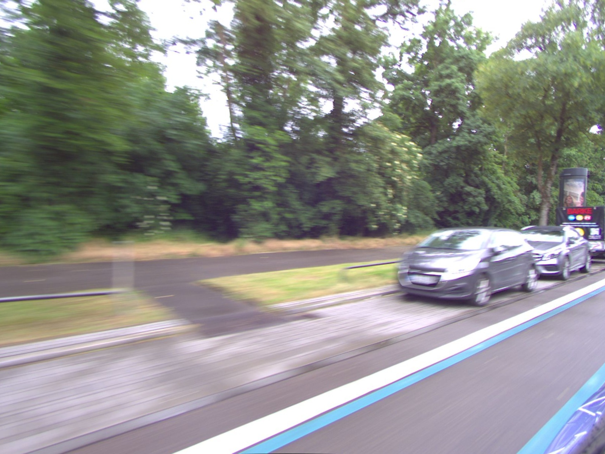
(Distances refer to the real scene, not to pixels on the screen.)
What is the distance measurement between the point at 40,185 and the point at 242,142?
6.59 m

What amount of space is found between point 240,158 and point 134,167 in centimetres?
438

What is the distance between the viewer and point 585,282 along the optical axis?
10.2 meters

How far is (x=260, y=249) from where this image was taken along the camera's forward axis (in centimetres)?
1360

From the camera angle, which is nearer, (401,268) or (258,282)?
(401,268)

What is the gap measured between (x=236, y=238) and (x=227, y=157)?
3421 mm

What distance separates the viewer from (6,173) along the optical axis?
1050 centimetres

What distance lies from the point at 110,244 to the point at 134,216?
5.77 feet

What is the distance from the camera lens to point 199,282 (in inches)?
332

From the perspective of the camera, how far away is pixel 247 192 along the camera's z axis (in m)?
13.7

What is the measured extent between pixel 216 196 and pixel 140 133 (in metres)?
6.81

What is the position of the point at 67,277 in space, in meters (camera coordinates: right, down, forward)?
(-5.16, 1.07, 8.08)

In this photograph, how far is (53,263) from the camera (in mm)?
9215

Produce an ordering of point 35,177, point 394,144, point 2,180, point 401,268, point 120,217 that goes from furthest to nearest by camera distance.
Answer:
point 394,144
point 120,217
point 2,180
point 35,177
point 401,268

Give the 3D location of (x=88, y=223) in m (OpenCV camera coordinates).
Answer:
(-7.15, -0.11, 12.29)

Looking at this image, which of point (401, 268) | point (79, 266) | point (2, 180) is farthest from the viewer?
point (2, 180)

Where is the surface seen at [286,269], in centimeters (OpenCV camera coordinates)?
(-45, 111, 1036)

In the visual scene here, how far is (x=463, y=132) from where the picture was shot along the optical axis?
81.3 ft

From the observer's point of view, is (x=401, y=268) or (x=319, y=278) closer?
(x=401, y=268)

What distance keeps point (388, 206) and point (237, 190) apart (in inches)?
329

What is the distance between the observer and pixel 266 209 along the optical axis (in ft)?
46.5

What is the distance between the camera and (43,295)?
641cm
